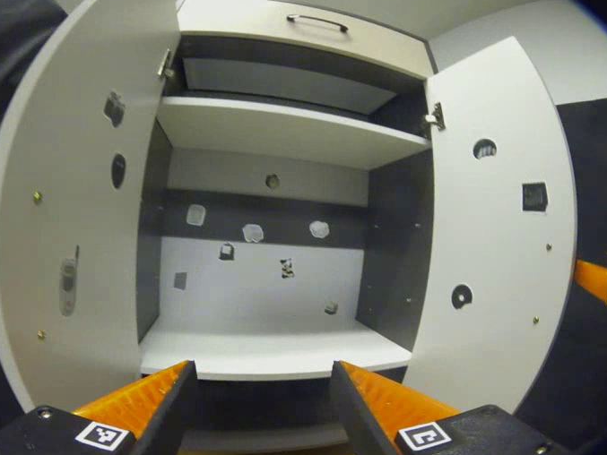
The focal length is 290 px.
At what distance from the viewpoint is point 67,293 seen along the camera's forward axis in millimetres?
142

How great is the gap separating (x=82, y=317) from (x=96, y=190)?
0.118 m

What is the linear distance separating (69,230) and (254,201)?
468 millimetres

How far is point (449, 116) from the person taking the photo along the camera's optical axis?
41.1 centimetres

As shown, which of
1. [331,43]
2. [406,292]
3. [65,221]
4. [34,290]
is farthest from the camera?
[406,292]

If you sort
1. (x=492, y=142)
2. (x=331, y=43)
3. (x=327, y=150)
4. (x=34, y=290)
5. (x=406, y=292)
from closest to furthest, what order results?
(x=34, y=290)
(x=492, y=142)
(x=331, y=43)
(x=406, y=292)
(x=327, y=150)

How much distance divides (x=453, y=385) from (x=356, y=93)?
644 mm

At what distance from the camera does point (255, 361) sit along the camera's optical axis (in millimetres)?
393

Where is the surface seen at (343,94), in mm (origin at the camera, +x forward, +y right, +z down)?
(579, 99, -339)

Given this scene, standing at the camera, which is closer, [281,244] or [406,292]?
[406,292]

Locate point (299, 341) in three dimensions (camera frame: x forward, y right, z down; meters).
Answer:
(0.492, -0.003, 0.239)

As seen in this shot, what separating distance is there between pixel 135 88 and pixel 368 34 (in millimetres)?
439

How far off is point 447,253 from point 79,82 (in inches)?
19.28

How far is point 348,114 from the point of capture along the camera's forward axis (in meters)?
0.667

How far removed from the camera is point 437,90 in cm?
43.4

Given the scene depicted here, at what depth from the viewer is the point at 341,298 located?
0.655m

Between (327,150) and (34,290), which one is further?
(327,150)

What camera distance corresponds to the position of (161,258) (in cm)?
55.2

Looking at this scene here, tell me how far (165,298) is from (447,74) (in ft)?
2.486

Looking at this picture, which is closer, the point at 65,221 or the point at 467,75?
the point at 65,221

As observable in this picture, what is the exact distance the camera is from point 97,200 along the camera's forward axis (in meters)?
0.191

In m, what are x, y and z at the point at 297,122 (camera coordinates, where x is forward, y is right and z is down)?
(0.426, -0.006, -0.189)

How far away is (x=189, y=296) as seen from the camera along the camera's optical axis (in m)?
0.563
